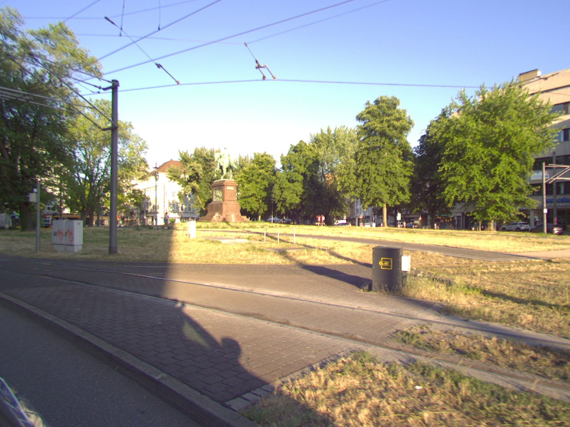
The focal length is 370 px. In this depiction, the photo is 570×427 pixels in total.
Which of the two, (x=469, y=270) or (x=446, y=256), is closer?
(x=469, y=270)

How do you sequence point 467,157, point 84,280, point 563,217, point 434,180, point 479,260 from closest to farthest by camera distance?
point 84,280 → point 479,260 → point 467,157 → point 434,180 → point 563,217

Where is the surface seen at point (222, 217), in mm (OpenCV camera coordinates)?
(-8356, 461, 50440)

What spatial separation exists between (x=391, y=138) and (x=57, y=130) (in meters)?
35.7

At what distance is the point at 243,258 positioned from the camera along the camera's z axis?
14137 millimetres

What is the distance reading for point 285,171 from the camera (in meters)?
65.9

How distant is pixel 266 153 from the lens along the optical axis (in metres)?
73.6

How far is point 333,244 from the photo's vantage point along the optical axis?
1905 cm

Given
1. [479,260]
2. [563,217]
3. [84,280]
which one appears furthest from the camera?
[563,217]

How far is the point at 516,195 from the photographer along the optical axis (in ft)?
126

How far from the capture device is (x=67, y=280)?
9819mm

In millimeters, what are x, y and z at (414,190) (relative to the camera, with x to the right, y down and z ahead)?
(17307, -2999, 48197)

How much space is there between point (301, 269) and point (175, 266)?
14.3 ft

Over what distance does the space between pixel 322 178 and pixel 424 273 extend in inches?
2531

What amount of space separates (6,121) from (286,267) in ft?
128

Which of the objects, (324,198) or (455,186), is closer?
(455,186)

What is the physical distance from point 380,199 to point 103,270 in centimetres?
3861

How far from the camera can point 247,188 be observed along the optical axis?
71.3 metres

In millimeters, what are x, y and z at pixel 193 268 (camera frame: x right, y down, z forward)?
(-2899, 1707, 12011)

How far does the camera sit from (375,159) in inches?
1716

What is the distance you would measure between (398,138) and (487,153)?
394 inches

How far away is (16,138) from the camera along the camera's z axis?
110ft

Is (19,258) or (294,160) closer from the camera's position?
(19,258)
